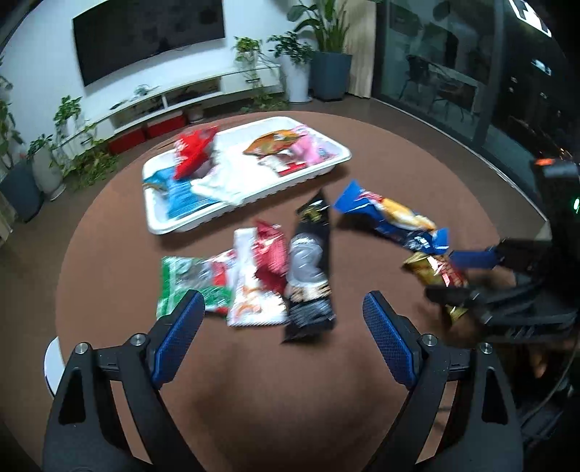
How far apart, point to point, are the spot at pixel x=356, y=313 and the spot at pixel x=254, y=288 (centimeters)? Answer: It comes to 8.7 cm.
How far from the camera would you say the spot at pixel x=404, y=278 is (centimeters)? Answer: 18.6 cm or so.
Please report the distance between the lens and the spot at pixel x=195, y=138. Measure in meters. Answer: Looks like 0.261 m.
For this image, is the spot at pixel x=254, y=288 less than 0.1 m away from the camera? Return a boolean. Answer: false
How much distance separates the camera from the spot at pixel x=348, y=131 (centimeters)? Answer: Maybe 39.9 cm.
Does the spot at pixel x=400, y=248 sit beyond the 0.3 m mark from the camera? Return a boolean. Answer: false
